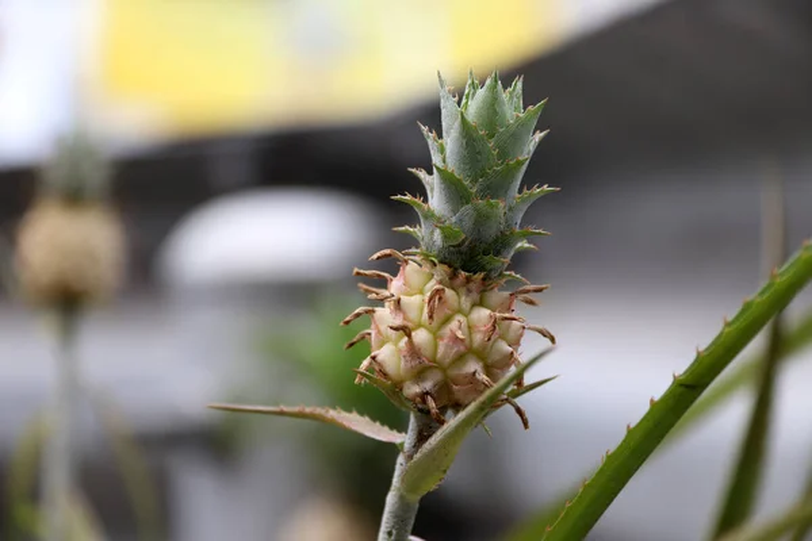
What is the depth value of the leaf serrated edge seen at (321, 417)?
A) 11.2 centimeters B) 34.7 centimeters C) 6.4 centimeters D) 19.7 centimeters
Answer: B)
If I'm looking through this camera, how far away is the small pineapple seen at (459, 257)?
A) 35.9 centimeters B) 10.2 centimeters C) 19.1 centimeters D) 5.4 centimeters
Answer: A)
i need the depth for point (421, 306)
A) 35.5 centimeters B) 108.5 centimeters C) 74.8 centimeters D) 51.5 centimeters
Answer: A)
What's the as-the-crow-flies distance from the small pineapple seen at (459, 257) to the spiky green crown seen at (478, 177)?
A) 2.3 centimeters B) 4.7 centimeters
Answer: A)
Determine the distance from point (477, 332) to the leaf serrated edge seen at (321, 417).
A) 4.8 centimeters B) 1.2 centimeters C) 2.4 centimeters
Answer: A)
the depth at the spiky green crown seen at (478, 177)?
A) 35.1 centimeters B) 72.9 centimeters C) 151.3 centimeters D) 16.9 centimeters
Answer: A)
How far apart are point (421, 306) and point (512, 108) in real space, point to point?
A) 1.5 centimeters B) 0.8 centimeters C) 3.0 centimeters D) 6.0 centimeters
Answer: D)
